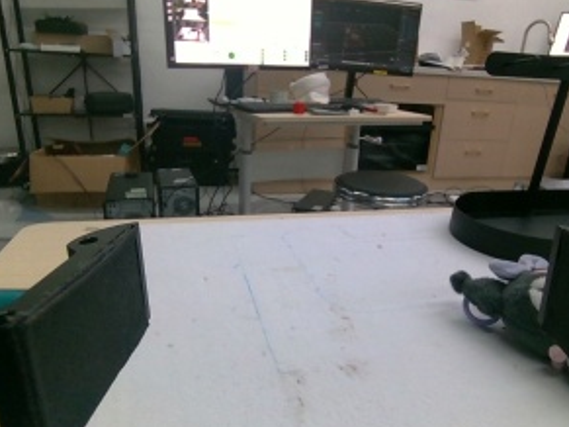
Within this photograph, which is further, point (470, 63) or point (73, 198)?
point (470, 63)

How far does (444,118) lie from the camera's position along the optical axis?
2862 millimetres

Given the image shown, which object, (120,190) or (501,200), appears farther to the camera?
(120,190)

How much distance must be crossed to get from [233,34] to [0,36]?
5.195 feet

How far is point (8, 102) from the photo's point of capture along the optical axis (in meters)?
2.752

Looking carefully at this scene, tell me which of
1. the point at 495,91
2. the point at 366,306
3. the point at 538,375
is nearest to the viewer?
the point at 538,375

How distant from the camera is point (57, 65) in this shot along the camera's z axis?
2842mm

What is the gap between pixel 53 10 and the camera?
271.2cm

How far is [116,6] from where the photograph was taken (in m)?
2.761

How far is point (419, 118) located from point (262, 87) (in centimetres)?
102.2

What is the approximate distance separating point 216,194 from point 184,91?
802 millimetres

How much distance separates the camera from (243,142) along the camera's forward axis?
6.285ft

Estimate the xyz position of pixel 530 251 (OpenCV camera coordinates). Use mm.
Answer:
(233, 36, 390)

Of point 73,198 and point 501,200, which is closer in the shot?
point 501,200

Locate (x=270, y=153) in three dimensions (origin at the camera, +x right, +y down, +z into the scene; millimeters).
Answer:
(-63, -282, 2024)

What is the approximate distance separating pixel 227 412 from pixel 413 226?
1.111ft

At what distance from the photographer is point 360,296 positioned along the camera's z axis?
1.089 feet

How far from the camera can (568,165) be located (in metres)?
3.036

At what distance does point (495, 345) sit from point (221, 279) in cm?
21.0

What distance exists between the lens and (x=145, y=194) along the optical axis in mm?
1521

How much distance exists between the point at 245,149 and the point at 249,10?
0.561 meters

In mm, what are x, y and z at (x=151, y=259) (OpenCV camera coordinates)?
(-119, 41, 385)

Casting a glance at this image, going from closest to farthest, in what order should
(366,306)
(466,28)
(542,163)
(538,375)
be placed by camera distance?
(538,375) < (366,306) < (542,163) < (466,28)
